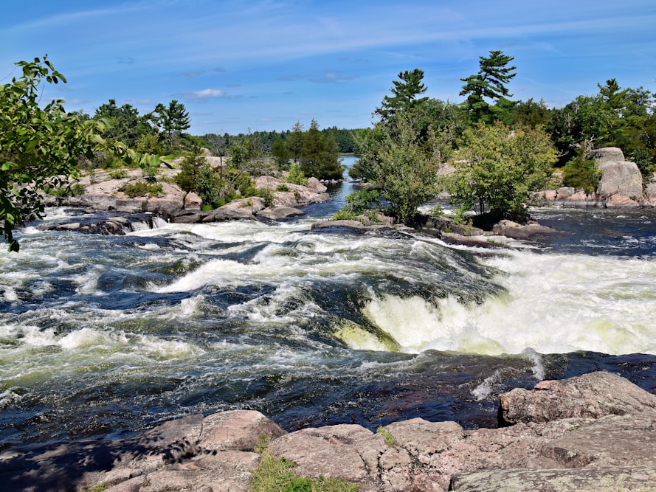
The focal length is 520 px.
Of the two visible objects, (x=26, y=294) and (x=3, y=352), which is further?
(x=26, y=294)

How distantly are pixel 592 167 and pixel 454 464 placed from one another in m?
45.9

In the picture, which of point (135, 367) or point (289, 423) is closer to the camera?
point (289, 423)

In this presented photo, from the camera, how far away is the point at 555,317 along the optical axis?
14.6 meters

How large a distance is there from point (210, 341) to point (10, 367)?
3.80 meters

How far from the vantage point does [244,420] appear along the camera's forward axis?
708 centimetres

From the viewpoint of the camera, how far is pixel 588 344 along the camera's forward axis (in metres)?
12.9

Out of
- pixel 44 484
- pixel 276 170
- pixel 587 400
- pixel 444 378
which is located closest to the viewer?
pixel 44 484

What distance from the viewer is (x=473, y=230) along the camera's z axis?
29982 mm

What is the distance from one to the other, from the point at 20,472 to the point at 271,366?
199 inches

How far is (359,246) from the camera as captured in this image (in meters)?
22.5

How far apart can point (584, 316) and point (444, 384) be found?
695 cm

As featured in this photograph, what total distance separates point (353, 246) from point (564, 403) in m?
15.6

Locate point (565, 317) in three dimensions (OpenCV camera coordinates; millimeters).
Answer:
(6617, 1993, 14495)

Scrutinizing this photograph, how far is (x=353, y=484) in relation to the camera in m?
5.61

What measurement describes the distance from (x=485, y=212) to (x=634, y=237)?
888 cm

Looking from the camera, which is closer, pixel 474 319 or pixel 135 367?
pixel 135 367

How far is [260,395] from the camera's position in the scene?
356 inches

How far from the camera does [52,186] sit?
6005 millimetres

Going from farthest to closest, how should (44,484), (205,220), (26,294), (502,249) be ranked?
(205,220) → (502,249) → (26,294) → (44,484)

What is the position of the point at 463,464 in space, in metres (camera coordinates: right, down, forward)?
(1.53, 2.46, 5.86)

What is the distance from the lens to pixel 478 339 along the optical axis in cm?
1294

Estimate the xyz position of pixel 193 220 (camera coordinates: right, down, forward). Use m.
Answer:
(-8.82, -1.70, 34.38)
